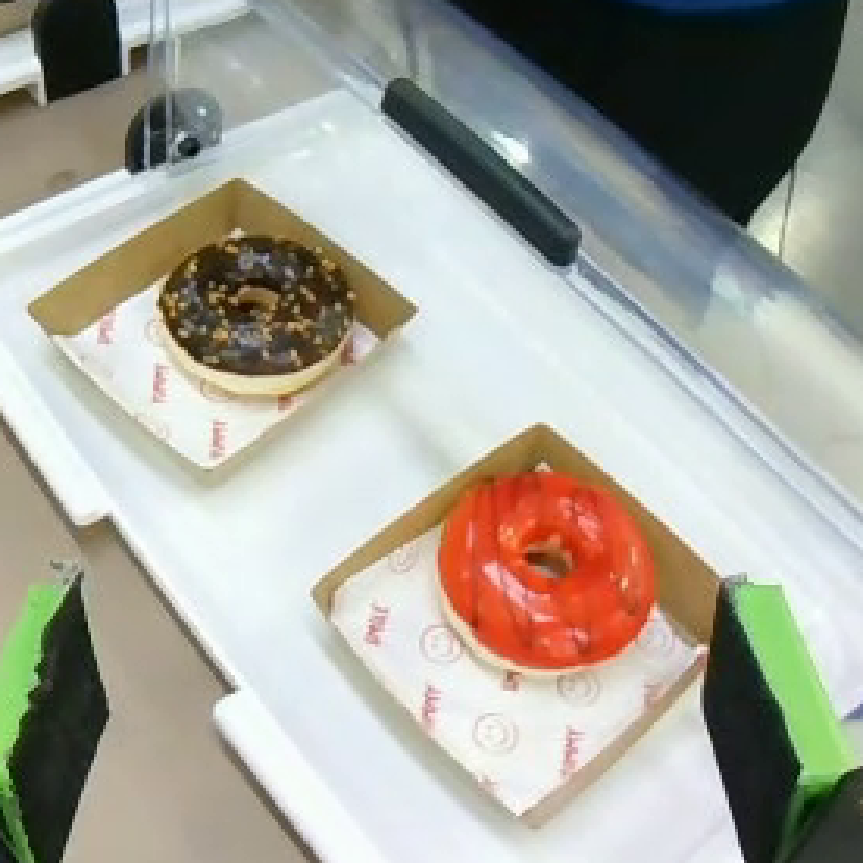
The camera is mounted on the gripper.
Which is farther from the spot the photo was taken from, the paper at (520, 733) or the sprinkled chocolate donut at (257, 311)?
Answer:
the sprinkled chocolate donut
Quick check: width of the sprinkled chocolate donut at (257, 311)? A rough figure will do.
Answer:
0.09m
